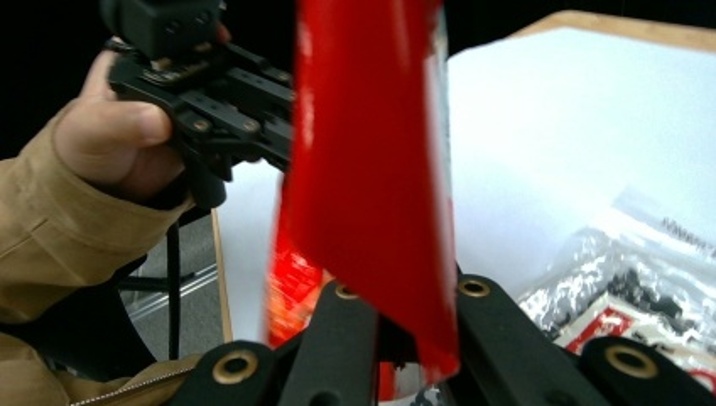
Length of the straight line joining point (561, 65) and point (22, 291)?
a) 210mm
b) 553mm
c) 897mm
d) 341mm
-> b)
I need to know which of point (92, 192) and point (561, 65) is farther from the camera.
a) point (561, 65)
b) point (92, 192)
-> a)
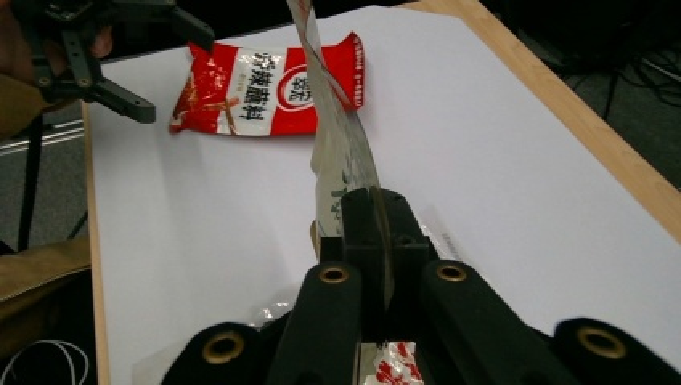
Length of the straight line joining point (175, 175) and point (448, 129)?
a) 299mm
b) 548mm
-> a)
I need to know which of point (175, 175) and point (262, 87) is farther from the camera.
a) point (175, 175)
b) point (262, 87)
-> b)
